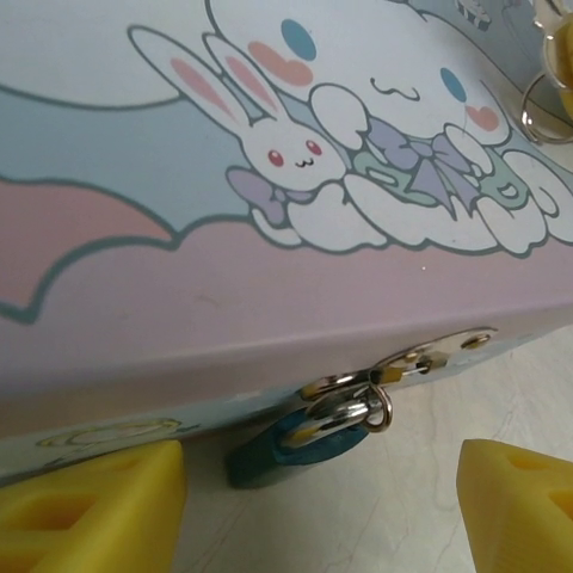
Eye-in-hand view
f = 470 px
<question>If the image were cropped to keep only x < width / 2, would the part of the pale blue cartoon tin located at x=182, y=239 be cut out?</question>
<answer>No</answer>
<question>Should I tell a person facing the camera to turn to their left from the small blue-grey padlock located at x=291, y=444 to find the hasp located at x=445, y=352?</question>
<answer>Yes</answer>
<question>Which side, right or left, should the arm veer to deliberately nudge the hasp located at x=445, y=352?</question>
<answer>Right</answer>
